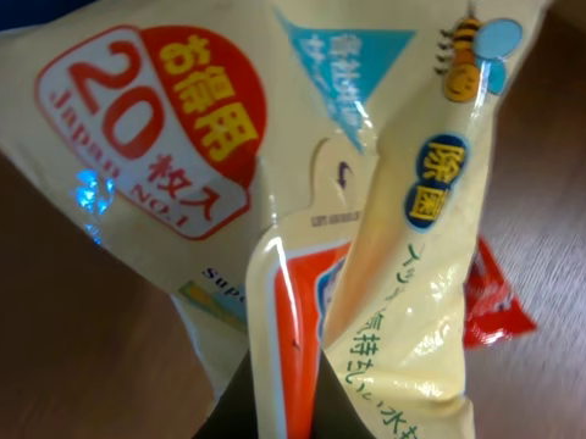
Query: Give an estimate of the distance between pixel x=132, y=288 and pixel x=44, y=250.
a) 37 cm b) 21 cm c) 7 cm d) 12 cm
Result: c
Query: How far do you reckon pixel x=532, y=249 is from pixel x=76, y=348?
a) 164 cm b) 76 cm c) 36 cm
Result: c
Query: Looking at this photo, what's the depth of pixel x=42, y=294?
a) 77 cm b) 46 cm c) 28 cm
Result: c
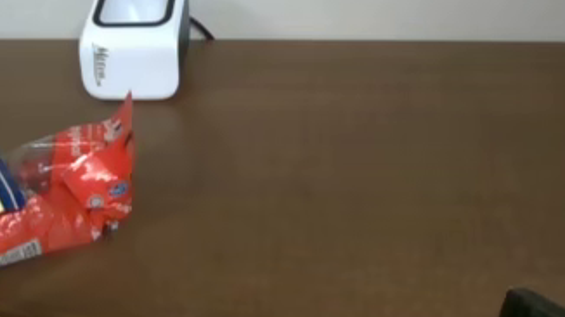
Query: Give an estimate of the distance between pixel x=489, y=297 and pixel x=328, y=191.
a) 6 cm b) 12 cm
Result: b
Query: How far do you reckon pixel x=214, y=274 is from pixel x=385, y=279?
a) 16 cm b) 6 cm c) 10 cm
Result: c
Query: Looking at this photo, what's the depth of pixel x=493, y=234?
a) 86 cm b) 24 cm c) 56 cm d) 37 cm
Result: d
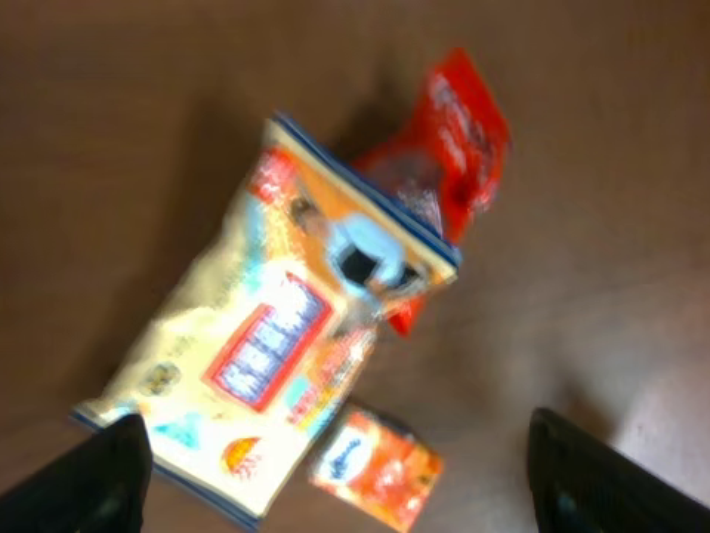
Query: Give an estimate of the distance between pixel x=690, y=129 and pixel x=198, y=443.
a) 177 cm b) 88 cm c) 43 cm
Result: c
Query: How far do you reckon pixel x=475, y=156 is from pixel x=127, y=33?
a) 41 cm b) 14 cm c) 24 cm
Result: c
Query: Looking at this photo, what's the depth of pixel x=561, y=431?
a) 16 cm b) 8 cm c) 12 cm
Result: b
